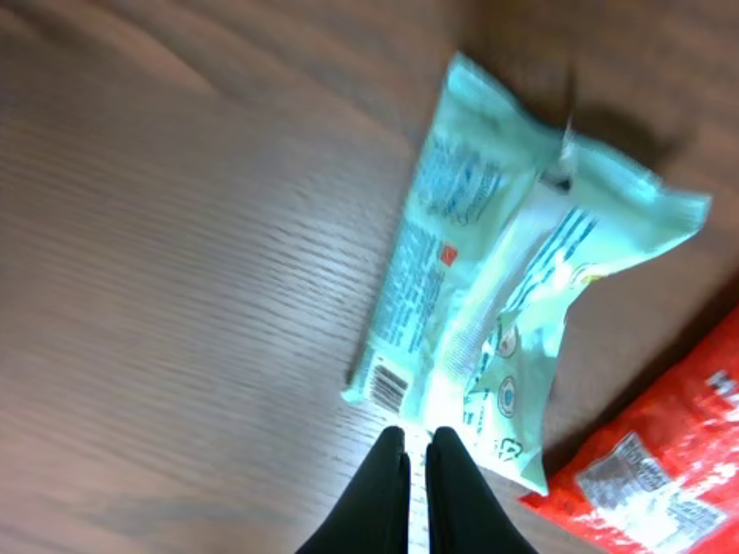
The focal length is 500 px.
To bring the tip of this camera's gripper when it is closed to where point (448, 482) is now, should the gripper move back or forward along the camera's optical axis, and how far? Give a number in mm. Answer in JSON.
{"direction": "back", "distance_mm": 25}

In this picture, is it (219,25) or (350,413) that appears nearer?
(219,25)

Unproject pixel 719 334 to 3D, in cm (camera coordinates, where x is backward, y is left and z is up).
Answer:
(-15.6, -11.7, -1.9)

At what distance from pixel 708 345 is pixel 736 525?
64 mm

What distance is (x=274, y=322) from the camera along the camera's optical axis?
20.0 cm

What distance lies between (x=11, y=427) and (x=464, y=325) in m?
0.23

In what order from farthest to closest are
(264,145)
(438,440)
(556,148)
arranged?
(264,145)
(556,148)
(438,440)

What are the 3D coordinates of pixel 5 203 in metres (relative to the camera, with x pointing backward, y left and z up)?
(-0.199, 0.137, 0.028)

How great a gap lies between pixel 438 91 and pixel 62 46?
125mm

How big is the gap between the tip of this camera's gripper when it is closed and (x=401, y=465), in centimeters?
1.7

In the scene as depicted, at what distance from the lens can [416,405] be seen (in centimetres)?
16.3

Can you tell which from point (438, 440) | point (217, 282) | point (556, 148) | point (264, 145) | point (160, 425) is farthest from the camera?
point (160, 425)

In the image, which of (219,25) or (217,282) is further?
(217,282)

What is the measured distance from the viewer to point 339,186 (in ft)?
0.57

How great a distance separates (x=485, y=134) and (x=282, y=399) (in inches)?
5.34

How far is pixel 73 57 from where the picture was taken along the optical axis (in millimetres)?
173

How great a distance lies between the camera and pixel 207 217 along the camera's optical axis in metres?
0.19

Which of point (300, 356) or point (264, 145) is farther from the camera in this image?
point (300, 356)

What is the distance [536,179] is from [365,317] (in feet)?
0.28

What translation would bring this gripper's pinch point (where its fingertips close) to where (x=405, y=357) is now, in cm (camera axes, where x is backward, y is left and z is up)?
(-6.8, -0.5, 0.7)

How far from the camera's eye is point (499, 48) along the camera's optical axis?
14.8 centimetres

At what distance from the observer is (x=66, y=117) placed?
181mm

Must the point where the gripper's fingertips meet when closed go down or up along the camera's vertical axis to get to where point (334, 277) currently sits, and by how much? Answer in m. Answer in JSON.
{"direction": "up", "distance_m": 0.034}

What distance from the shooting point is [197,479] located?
0.24 metres

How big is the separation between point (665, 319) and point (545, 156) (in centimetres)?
8.0

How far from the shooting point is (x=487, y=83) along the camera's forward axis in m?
0.15

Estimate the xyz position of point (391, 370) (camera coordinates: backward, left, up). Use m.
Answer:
(-0.170, -0.008, -0.032)
